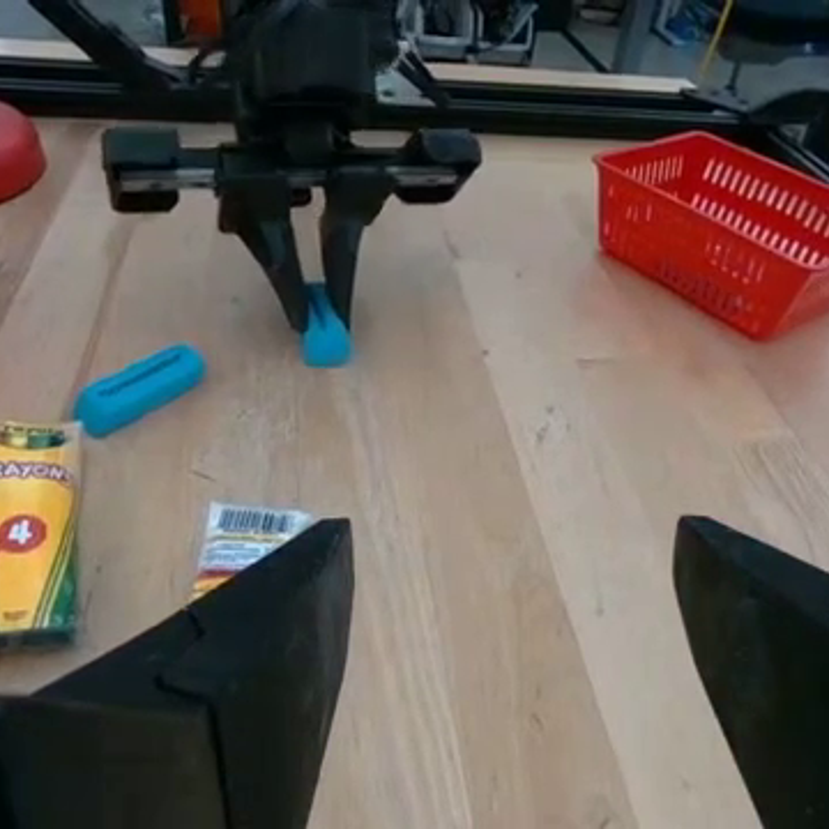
**Question:** Based on the image, should the gripper go left or right to retreat from the yellow crayon packets at pixel [14, 530]?
**Answer:** right

**Question:** If the yellow crayon packets at pixel [14, 530] were picked up and set down at the light-blue block at pixel [325, 337], which way would it have moved across the image: left or right?
**Answer:** right

**Question:** in the picture, is the light-blue block at pixel [325, 337] down or up relative to the yellow crayon packets at pixel [14, 530]?
**Answer:** up

**Question:** Seen from the camera, does the light-blue block at pixel [325, 337] have to move closer or farther to get over to the yellow crayon packets at pixel [14, 530]?
**Answer:** closer

